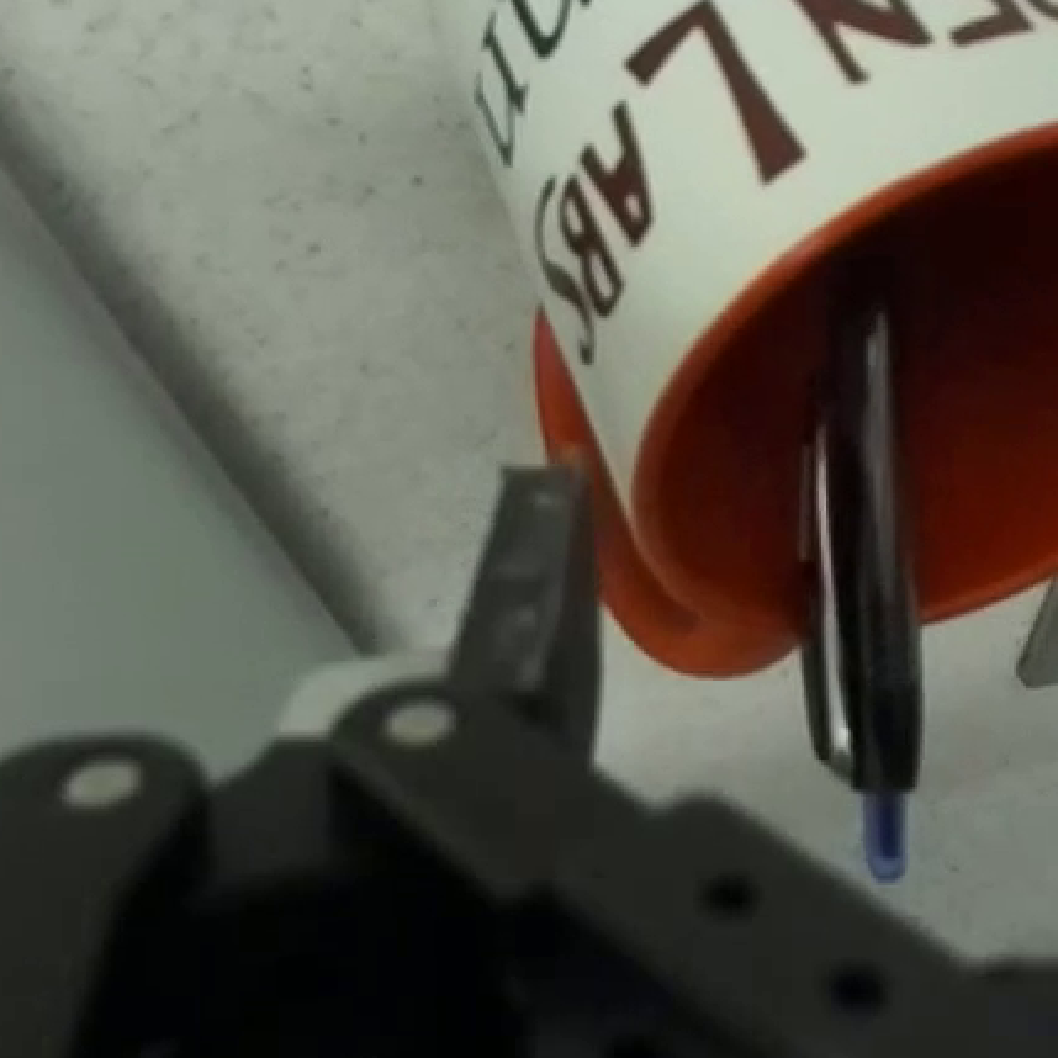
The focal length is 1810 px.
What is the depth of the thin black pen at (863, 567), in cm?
21.8
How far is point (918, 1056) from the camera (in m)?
0.080
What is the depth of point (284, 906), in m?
0.111
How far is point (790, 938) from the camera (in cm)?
8.9
